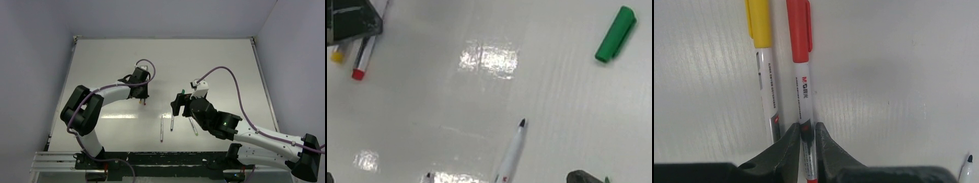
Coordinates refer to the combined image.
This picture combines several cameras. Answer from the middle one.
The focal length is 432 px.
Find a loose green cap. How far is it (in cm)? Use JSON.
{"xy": [616, 34], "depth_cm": 30.7}
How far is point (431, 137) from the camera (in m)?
0.34
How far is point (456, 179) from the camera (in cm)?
32.8
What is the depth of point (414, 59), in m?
0.36
